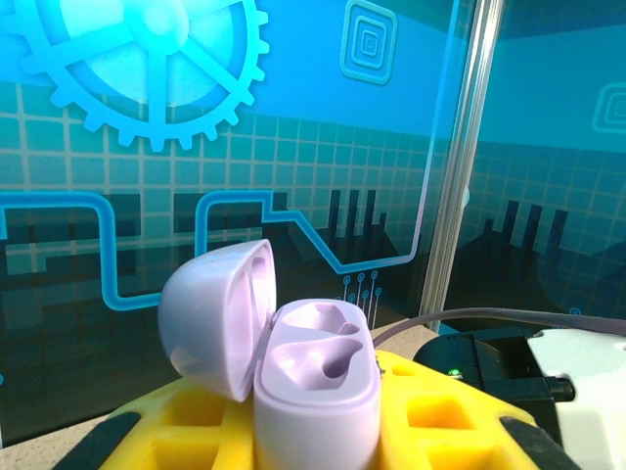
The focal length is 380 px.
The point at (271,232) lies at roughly 59.1cm from the camera.
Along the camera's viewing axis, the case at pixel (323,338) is 7.0cm out.
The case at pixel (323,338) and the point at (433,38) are 76.2cm apart.
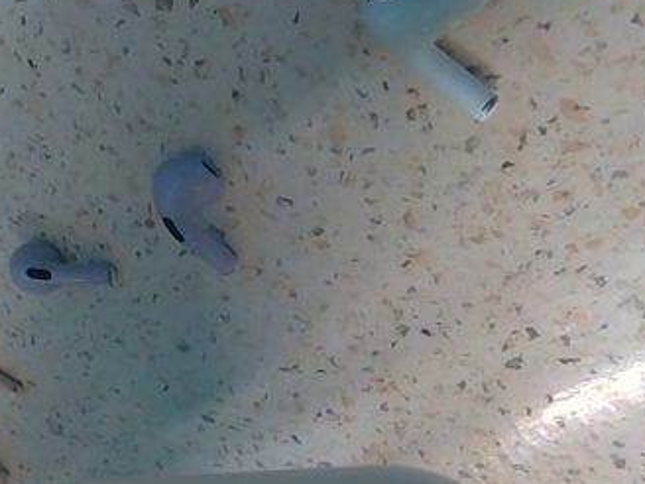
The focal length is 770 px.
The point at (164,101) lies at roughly 18.3cm from the camera.
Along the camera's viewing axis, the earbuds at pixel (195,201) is 18.2cm out.
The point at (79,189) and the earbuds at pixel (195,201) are 4.4cm apart.
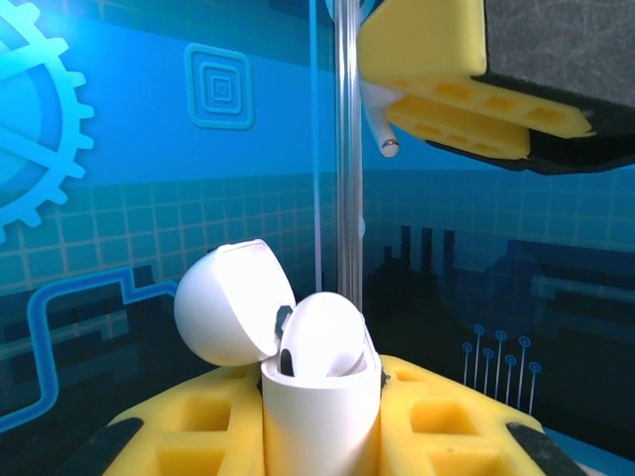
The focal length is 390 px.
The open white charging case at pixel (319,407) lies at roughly 5.9cm from the camera.
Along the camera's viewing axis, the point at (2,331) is 41.3cm out.
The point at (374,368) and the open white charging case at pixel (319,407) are 1.2cm apart.
